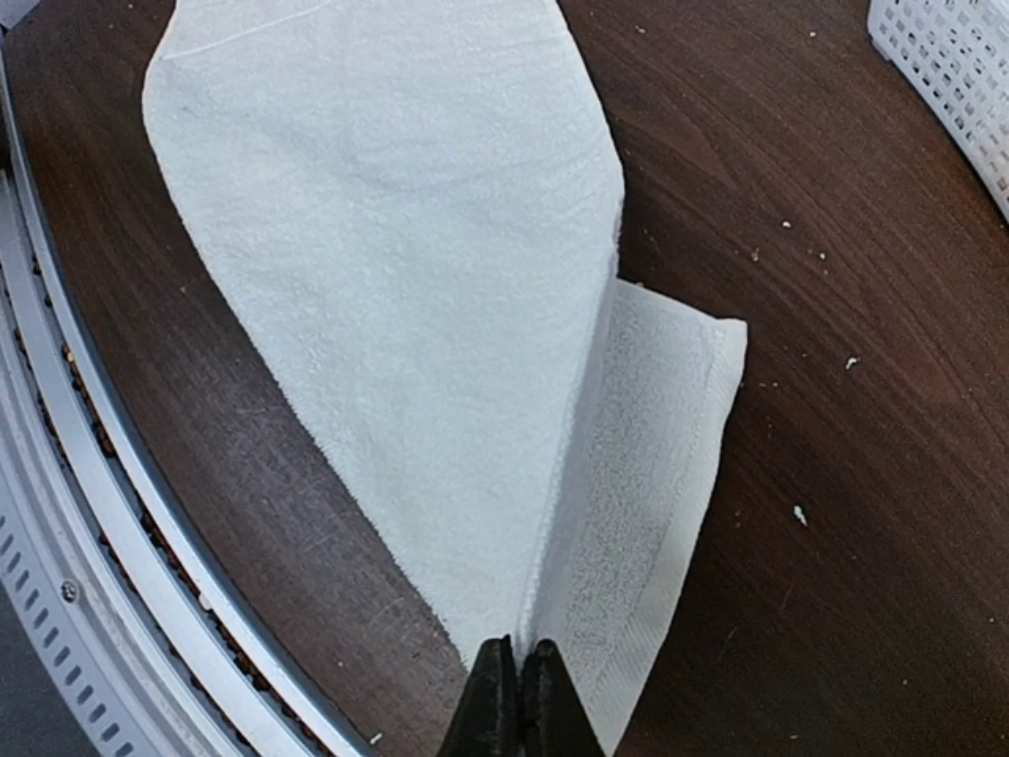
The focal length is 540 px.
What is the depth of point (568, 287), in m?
0.198
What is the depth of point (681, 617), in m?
0.176
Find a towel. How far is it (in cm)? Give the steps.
Pixel: (394, 177)
Endpoints: (306, 427), (615, 247)
Size in pixels = √((615 − 306)² + (427 − 247)²) = 358 px
Real size ≈ 13.8 cm
Depth = focal length × real size ÷ size in pixels = 540 × 13.8 ÷ 358 = 20.8 cm
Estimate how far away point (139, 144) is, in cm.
23.4
